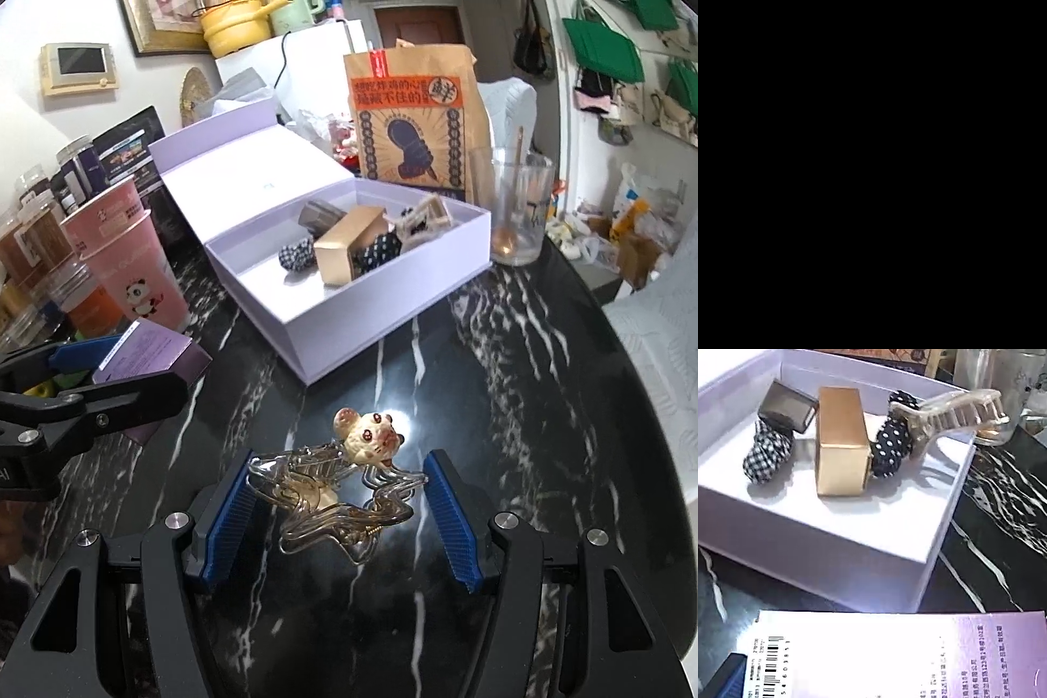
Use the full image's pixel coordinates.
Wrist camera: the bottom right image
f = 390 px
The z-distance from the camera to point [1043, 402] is 1525mm.
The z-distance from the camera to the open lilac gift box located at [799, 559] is 220mm.
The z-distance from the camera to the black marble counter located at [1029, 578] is 264mm.
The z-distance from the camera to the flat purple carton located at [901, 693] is 96mm.
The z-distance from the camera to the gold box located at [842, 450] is 267mm.
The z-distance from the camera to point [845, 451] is 268mm.
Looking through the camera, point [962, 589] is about 251mm away.
